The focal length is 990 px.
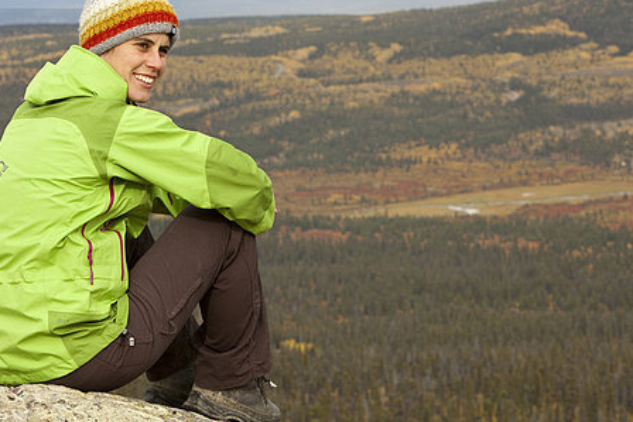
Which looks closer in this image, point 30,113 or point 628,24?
point 30,113

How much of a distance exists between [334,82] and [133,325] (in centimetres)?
6436

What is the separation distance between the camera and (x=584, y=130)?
48910 mm

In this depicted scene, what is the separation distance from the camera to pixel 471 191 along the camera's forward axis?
1549 inches

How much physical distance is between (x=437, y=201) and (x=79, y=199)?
111ft

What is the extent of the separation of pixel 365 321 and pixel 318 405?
629cm

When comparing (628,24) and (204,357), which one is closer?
(204,357)

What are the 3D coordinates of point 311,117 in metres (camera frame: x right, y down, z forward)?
(-0.28, -5.23, 55.42)

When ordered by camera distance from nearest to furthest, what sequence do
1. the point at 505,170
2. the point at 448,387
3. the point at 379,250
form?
1. the point at 448,387
2. the point at 379,250
3. the point at 505,170

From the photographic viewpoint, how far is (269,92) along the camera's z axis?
213ft

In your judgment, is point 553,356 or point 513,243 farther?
point 513,243

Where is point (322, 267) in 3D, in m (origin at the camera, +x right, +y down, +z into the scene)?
(0.15, 1.33, 23.45)

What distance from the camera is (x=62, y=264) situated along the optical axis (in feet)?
13.8

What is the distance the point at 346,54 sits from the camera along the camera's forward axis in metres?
76.6

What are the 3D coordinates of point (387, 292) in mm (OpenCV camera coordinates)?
(1475, 1693, 20519)

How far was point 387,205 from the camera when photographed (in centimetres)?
3754

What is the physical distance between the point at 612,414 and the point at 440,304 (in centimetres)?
786

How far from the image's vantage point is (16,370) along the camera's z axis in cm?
442

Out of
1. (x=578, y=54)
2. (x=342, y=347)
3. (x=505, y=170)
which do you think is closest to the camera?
(x=342, y=347)

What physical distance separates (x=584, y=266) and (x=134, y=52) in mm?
19574

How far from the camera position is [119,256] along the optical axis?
4.41 meters

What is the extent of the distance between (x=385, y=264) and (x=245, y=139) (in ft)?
96.5

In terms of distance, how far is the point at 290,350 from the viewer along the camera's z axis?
15462 mm
